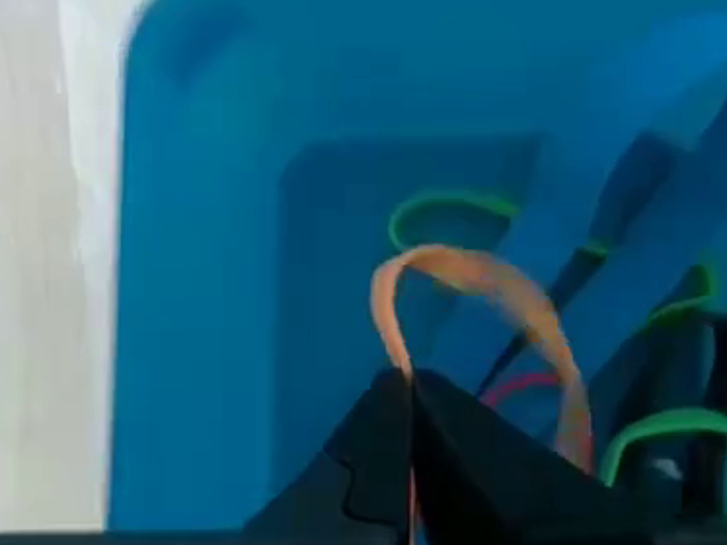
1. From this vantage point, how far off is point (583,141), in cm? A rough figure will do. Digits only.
12
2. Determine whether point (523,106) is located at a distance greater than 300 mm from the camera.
No.
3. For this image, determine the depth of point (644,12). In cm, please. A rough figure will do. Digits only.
11
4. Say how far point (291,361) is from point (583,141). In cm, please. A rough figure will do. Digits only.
8
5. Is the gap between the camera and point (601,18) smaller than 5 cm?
No.
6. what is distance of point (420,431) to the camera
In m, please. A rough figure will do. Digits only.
0.09
